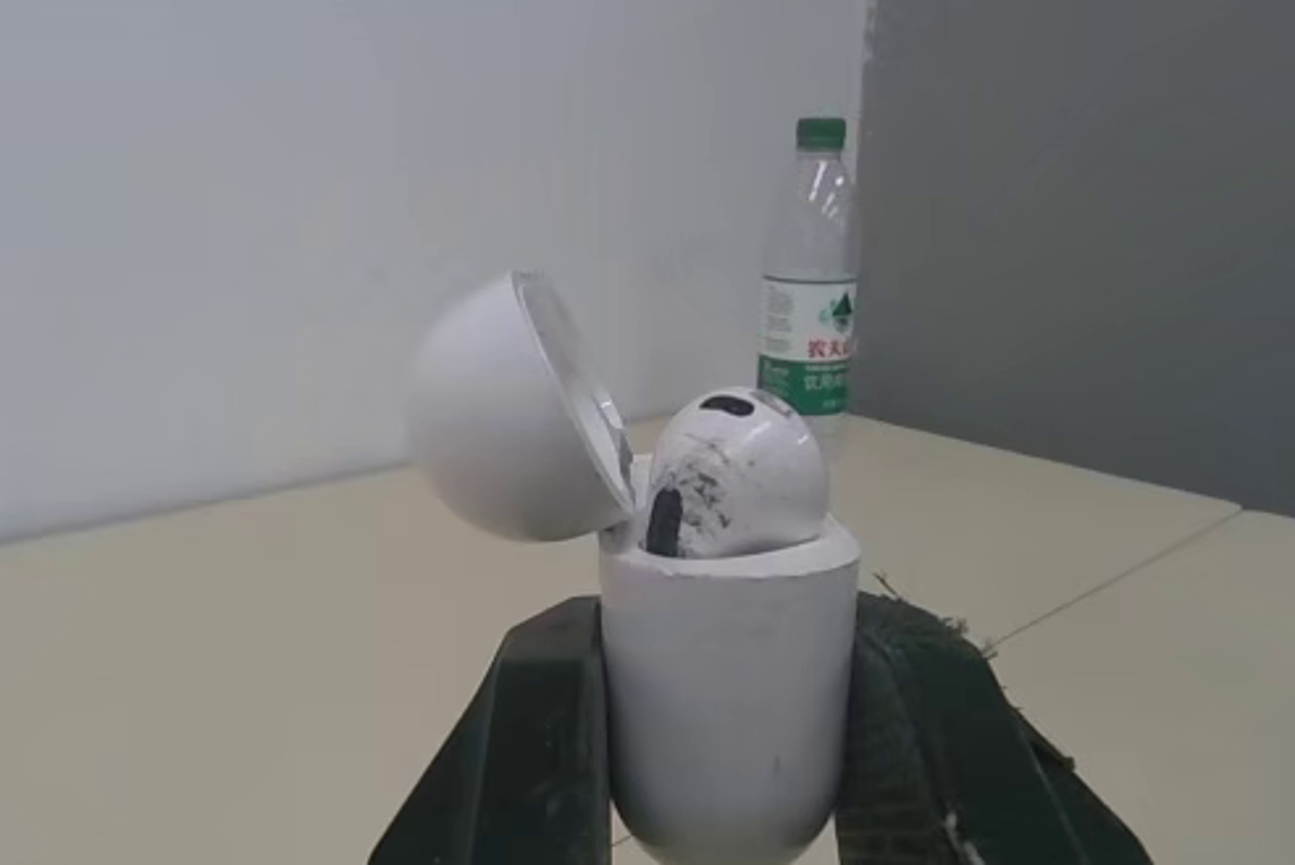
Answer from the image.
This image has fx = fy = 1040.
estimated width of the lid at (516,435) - 1.5 cm
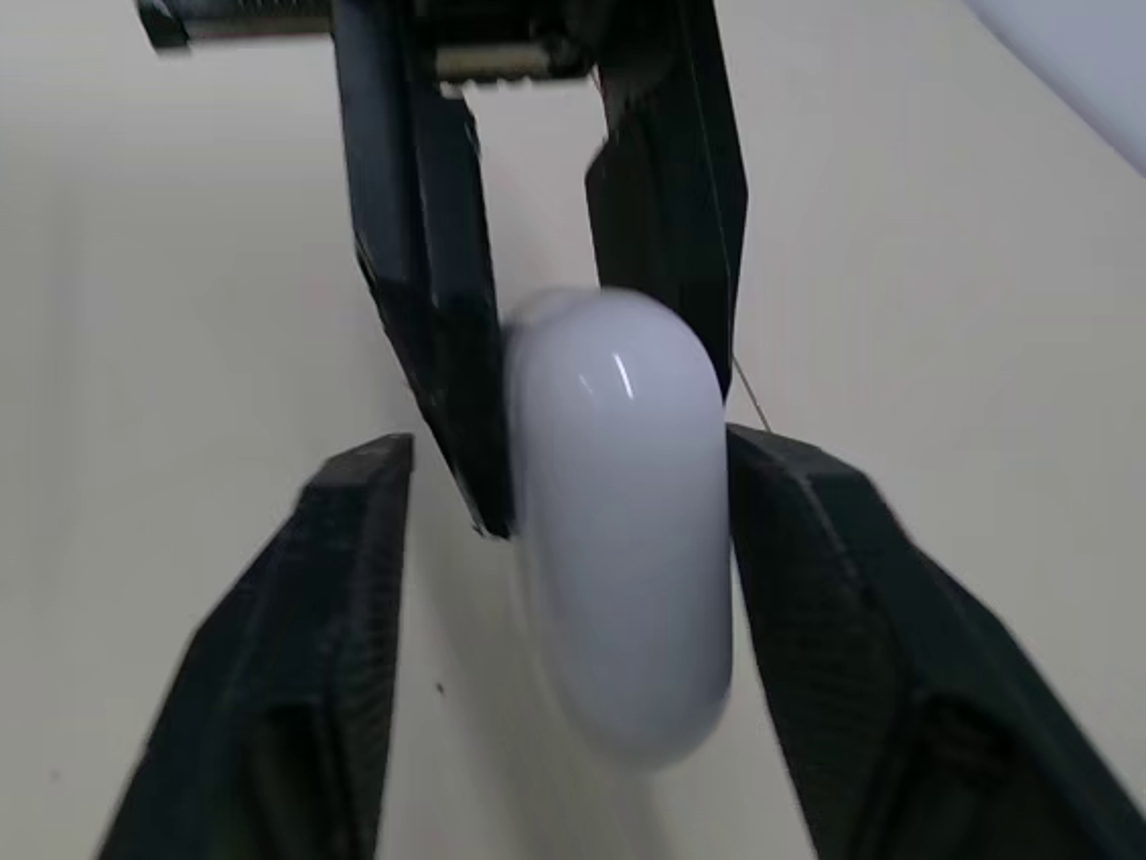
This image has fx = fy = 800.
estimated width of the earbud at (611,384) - 2.4 cm
